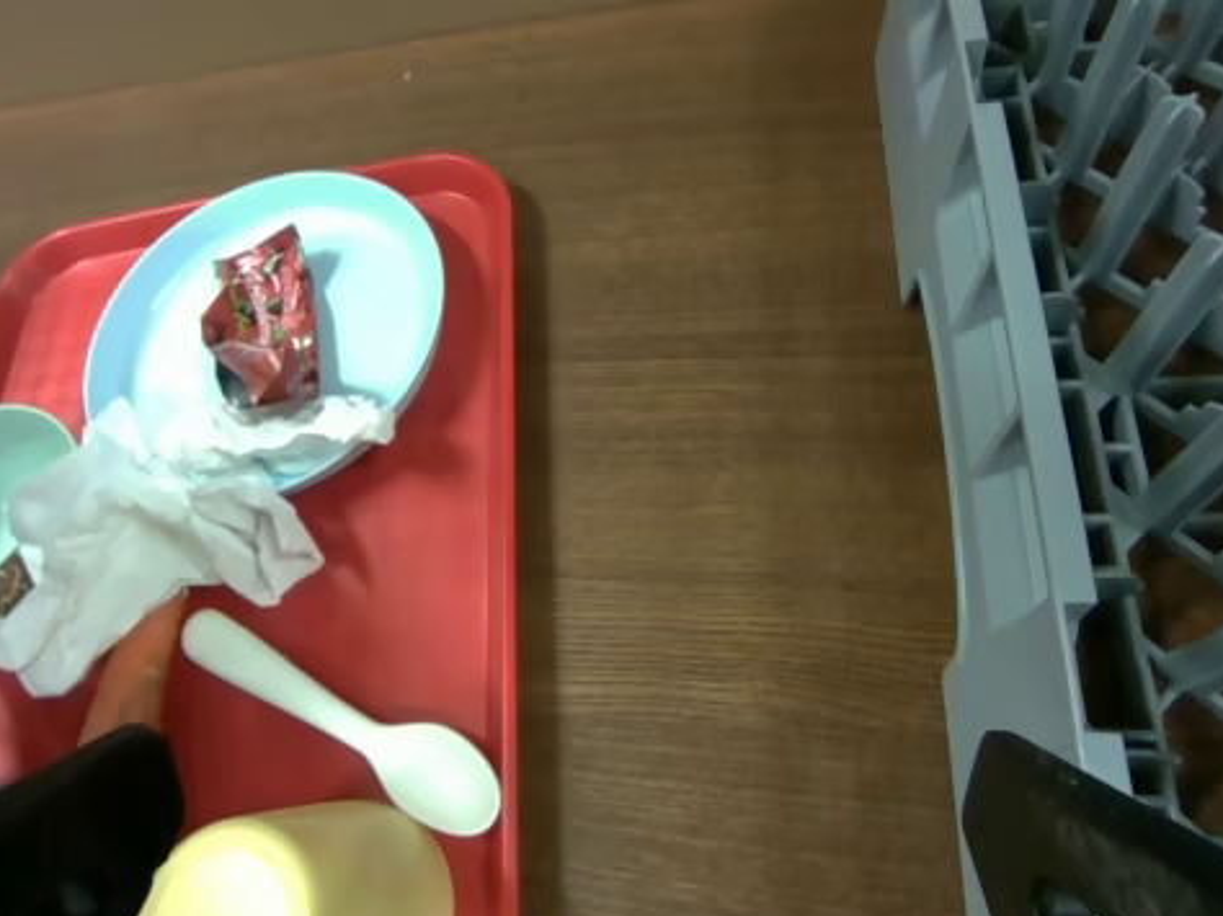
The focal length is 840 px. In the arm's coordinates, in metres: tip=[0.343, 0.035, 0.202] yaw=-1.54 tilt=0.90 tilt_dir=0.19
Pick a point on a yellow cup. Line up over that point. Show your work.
Yellow cup: at (334, 865)
Spot straight below the gripper: (686, 836)
Offset right in the image ≈ -0.094 m
Offset up in the image ≈ -0.010 m
Image right, in the arm's axes = (cos(yaw), sin(yaw)) = (cos(-1.54), sin(-1.54)) = (0.031, -1.000)
Image up, in the arm's axes = (-sin(yaw), cos(yaw)) = (1.000, 0.031)
Move = offset right × image right + offset up × image up = -0.094 × (0.031, -1.000) + (-0.010) × (1.000, 0.031) = (-0.013, 0.094) m
New position = tip + move = (0.343, 0.035) + (-0.013, 0.094) = (0.330, 0.129) m
Distance to move = √((-0.013)² + 0.094²) = 0.095 m
Lined up before moving (within 0.02 m)? 0.095 ≥ 0.02, so no
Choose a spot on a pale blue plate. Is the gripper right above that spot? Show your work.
Pale blue plate: at (370, 241)
Spot straight below the gripper: (686, 836)
Offset right in the image ≈ -0.140 m
Offset up in the image ≈ 0.268 m
Image right, in the arm's axes = (cos(yaw), sin(yaw)) = (cos(-1.54), sin(-1.54)) = (0.031, -1.000)
Image up, in the arm's axes = (-sin(yaw), cos(yaw)) = (1.000, 0.031)
Move = offset right × image right + offset up × image up = -0.140 × (0.031, -1.000) + 0.268 × (1.000, 0.031) = (0.264, 0.148) m
New position = tip + move = (0.343, 0.035) + (0.264, 0.148) = (0.607, 0.183) m
Distance to move = √(0.264² + 0.148²) = 0.303 m
Lined up (within 0.02 m)? 0.303 ≥ 0.02, so no
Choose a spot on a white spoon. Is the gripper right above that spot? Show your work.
White spoon: at (437, 777)
Spot straight below the gripper: (686, 836)
Offset right in the image ≈ -0.085 m
Offset up in the image ≈ 0.019 m
Image right, in the arm's axes = (cos(yaw), sin(yaw)) = (cos(-1.54), sin(-1.54)) = (0.031, -1.000)
Image up, in the arm's axes = (-sin(yaw), cos(yaw)) = (1.000, 0.031)
Move = offset right × image right + offset up × image up = -0.085 × (0.031, -1.000) + 0.019 × (1.000, 0.031) = (0.016, 0.086) m
New position = tip + move = (0.343, 0.035) + (0.016, 0.086) = (0.359, 0.121) m
Distance to move = √(0.016² + 0.086²) = 0.087 m
Lined up (within 0.02 m)? 0.087 ≥ 0.02, so no
